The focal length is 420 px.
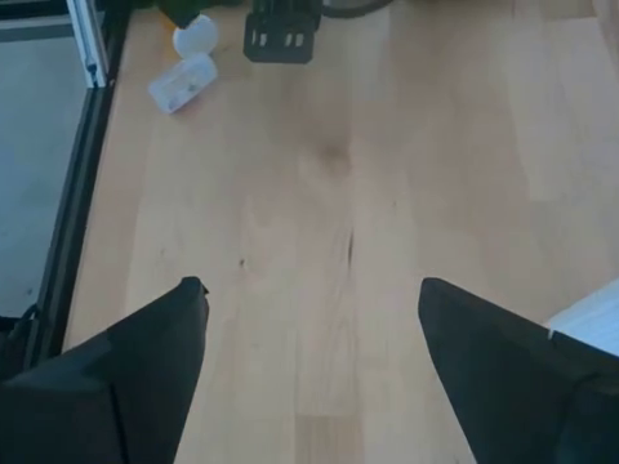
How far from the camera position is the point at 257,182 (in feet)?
1.192

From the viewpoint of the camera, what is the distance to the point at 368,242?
1.108 ft

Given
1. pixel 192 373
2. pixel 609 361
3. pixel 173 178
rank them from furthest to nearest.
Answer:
pixel 173 178
pixel 192 373
pixel 609 361

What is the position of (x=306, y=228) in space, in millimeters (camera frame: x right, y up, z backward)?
(-3, 3, -345)

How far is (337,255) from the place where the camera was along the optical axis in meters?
0.335

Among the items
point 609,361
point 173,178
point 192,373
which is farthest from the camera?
point 173,178

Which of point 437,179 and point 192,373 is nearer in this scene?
point 192,373

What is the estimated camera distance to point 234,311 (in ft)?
1.061

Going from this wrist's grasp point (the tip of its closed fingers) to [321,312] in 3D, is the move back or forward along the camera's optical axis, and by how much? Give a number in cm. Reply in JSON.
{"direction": "forward", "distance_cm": 21.0}

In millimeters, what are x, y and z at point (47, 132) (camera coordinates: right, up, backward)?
(-915, 349, -1391)

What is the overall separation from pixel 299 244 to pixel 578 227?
0.215m

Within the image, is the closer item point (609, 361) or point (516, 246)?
point (609, 361)

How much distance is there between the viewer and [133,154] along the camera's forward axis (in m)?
0.383

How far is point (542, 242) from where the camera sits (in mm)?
330

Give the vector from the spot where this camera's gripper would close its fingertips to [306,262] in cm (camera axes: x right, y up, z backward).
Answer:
(-0.6, -0.6, -22.5)

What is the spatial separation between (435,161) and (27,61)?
175.3cm

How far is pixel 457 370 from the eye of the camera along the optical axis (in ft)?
0.304

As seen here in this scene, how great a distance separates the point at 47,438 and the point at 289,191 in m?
0.324

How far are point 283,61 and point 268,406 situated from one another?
0.864 feet

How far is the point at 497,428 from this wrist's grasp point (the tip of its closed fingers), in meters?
0.047

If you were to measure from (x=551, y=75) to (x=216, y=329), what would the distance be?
36.5 centimetres

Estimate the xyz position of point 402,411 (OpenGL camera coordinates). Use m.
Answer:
(0.064, -0.124, -0.292)

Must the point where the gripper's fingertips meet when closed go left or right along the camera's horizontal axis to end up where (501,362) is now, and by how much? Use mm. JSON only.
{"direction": "right", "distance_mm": 32}

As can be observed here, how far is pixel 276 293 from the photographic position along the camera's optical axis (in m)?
0.327

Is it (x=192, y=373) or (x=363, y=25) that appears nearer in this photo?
(x=192, y=373)

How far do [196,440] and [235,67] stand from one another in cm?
33.4

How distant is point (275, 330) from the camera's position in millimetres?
316
